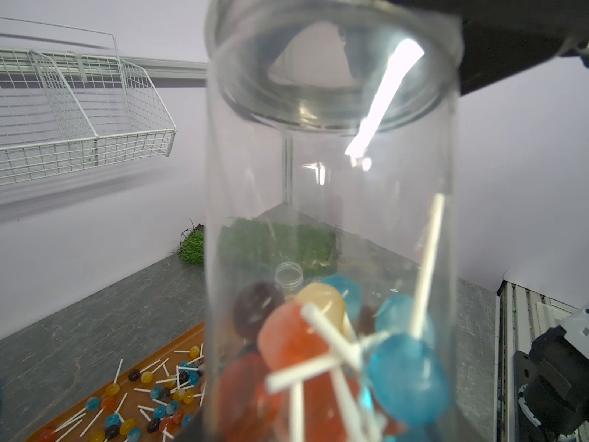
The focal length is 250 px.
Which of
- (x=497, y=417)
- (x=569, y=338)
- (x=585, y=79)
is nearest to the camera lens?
(x=497, y=417)

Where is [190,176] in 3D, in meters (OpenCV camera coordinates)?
(-0.258, -0.105, 0.661)

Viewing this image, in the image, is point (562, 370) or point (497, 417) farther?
point (562, 370)

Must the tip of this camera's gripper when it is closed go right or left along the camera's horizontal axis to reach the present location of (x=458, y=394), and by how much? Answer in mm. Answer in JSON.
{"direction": "right", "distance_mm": 47}

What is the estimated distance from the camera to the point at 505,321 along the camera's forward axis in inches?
19.38

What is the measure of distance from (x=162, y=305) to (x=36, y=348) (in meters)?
0.173

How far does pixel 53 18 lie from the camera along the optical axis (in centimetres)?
39.9

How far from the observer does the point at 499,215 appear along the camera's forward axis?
547 mm

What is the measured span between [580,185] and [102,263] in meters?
1.010

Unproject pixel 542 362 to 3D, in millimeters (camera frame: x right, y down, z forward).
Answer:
(320, 171, 287)

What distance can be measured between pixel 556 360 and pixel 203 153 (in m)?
0.754

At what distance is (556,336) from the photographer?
0.278 m

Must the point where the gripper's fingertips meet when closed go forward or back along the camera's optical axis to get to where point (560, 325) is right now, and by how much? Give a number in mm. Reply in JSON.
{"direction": "forward", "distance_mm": 185}

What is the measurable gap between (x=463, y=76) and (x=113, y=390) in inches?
19.91

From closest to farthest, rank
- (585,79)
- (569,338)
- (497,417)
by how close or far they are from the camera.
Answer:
(497,417), (569,338), (585,79)

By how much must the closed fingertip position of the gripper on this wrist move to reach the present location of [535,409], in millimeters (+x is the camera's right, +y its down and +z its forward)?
(320, 194, 213)

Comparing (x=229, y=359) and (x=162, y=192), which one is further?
(x=162, y=192)

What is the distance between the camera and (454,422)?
0.224 ft

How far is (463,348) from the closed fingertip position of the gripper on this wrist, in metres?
0.482

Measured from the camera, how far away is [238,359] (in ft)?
0.210

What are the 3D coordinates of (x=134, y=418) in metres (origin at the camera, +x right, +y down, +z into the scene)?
(-0.039, 0.045, 0.066)

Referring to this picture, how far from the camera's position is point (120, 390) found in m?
0.381

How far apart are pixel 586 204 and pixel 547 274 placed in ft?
0.568

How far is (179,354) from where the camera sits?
1.394 feet

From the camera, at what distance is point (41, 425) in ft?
1.161

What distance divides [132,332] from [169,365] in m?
0.106

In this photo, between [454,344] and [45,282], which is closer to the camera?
[454,344]
